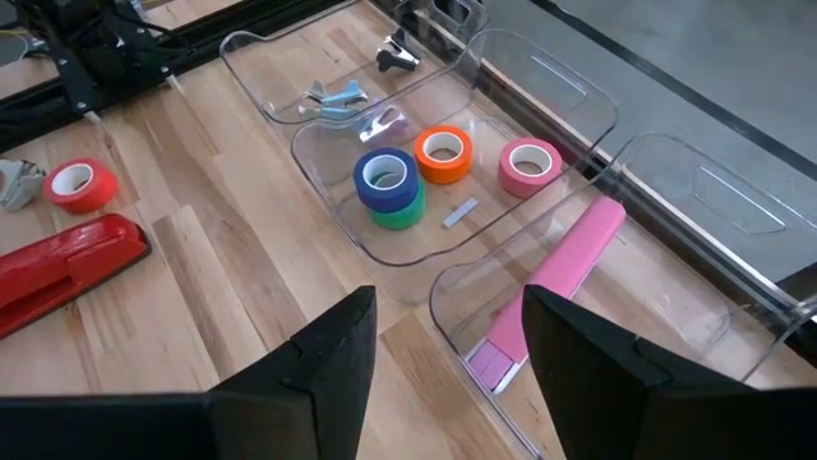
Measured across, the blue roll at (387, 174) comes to 6 cm.
